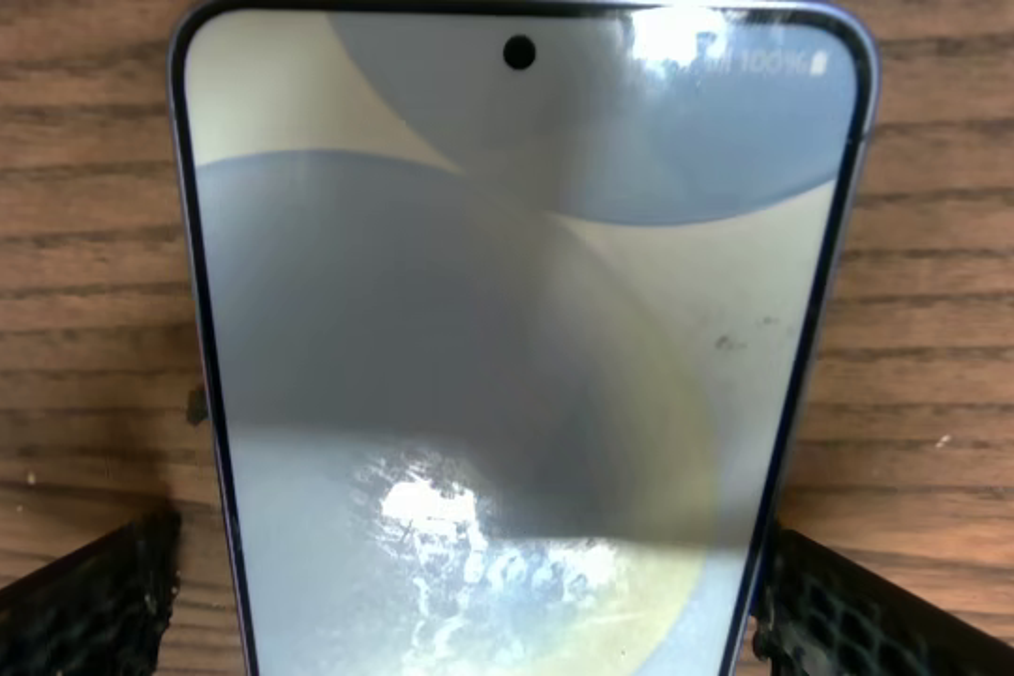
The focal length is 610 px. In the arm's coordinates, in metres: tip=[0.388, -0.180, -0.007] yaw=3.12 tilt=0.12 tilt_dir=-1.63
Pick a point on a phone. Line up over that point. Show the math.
Phone: at (517, 190)
Spot straight below the gripper: (461, 555)
Gap right in the picture ≈ 0.006 m
Gap up in the picture ≈ 0.057 m
Picture right, in the arm's axes = (cos(yaw), sin(yaw)) = (cos(3.12), sin(3.12)) = (-1.000, 0.022)
Picture up, in the arm's axes = (-sin(yaw), cos(yaw)) = (-0.022, -1.000)
Move = gap right × picture right + gap up × picture up = 0.006 × (-1.000, 0.022) + 0.057 × (-0.022, -1.000) = (-0.007, -0.057) m
Target = tip + move = (0.388, -0.180) + (-0.007, -0.057) = (0.381, -0.237) m
Length of the move = √((-0.007)² + (-0.057)²) = 0.057 m
Lined up before the move (within 0.02 m)? 0.057 ≥ 0.02, so no
